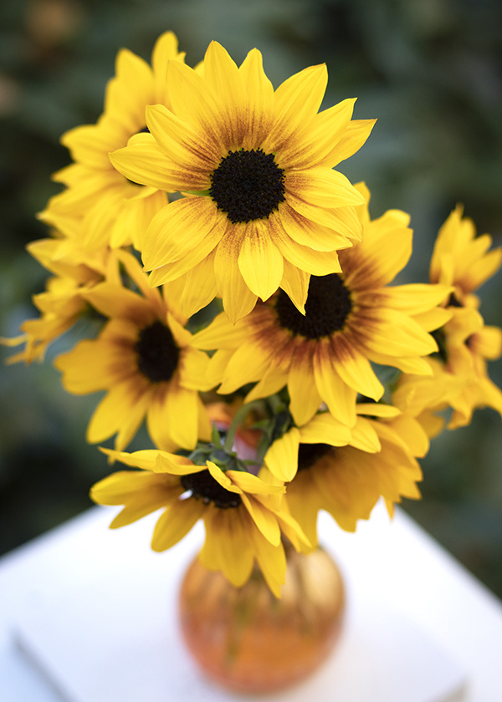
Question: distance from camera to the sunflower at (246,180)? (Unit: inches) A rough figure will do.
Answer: 17 in

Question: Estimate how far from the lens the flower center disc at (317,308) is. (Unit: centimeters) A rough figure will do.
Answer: 46 cm

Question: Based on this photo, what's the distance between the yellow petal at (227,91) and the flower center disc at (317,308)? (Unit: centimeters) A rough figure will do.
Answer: 10 cm

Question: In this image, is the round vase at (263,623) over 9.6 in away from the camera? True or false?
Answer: True

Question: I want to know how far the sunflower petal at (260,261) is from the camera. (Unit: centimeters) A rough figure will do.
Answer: 41 cm

